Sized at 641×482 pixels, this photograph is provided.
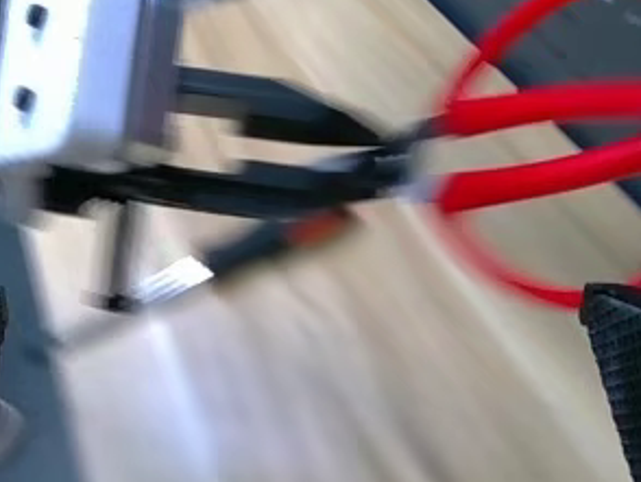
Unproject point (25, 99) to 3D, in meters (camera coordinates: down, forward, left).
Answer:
(-0.032, 0.187, 0.066)

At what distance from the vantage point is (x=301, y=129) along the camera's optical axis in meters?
0.249

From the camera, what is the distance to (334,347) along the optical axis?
1.309 feet

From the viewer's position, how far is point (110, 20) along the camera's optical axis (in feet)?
0.580

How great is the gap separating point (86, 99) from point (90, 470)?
0.782 feet

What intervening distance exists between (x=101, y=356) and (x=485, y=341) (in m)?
0.178

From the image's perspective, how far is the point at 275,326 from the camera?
40.9 centimetres

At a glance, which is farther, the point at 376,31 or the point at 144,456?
the point at 376,31

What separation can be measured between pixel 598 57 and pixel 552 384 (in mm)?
163

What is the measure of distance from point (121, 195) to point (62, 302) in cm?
21.7

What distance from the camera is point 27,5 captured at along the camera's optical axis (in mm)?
184

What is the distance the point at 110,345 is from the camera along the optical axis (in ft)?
1.350

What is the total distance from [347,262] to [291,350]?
58 millimetres

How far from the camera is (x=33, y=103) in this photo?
185mm

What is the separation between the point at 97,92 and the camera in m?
0.176

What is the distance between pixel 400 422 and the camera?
0.371m

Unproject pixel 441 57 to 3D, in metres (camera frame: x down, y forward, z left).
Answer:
(-0.112, 0.538, -0.072)

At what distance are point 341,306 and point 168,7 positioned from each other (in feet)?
0.805

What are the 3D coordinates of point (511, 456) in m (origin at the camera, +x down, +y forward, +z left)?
(0.086, 0.357, -0.075)
